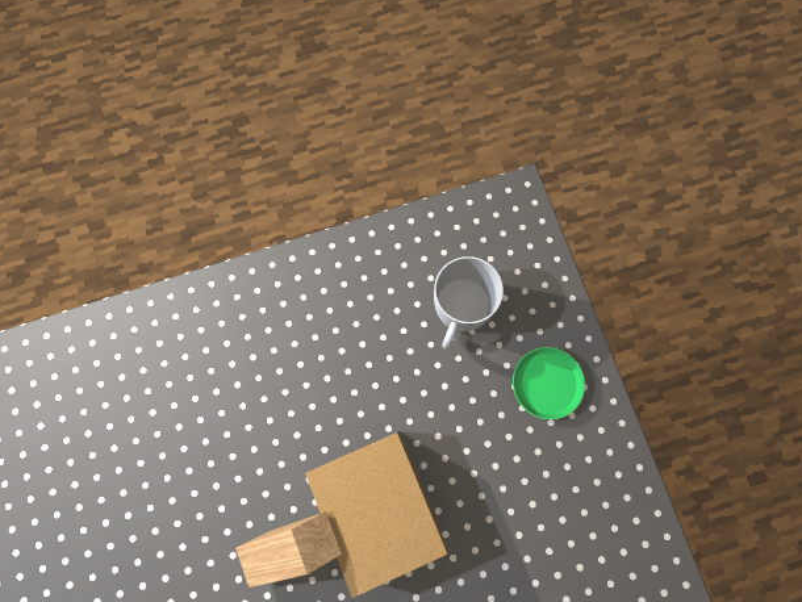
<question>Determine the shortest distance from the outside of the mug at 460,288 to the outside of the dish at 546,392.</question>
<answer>62 millimetres</answer>
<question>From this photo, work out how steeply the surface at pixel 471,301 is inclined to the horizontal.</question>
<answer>0 deg</answer>
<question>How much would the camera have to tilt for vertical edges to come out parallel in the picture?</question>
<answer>79 deg</answer>
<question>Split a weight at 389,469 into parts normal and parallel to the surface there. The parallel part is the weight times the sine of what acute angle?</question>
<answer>0 deg</answer>
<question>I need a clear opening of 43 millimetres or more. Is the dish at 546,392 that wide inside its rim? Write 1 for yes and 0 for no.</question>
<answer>1</answer>
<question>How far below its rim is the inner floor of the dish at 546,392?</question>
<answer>14 millimetres</answer>
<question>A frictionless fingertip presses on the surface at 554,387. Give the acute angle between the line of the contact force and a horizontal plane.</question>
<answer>90 deg</answer>
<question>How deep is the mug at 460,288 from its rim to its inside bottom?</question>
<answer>86 millimetres</answer>
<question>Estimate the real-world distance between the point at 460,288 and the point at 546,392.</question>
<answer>166 millimetres</answer>
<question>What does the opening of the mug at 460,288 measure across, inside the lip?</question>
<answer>73 millimetres</answer>
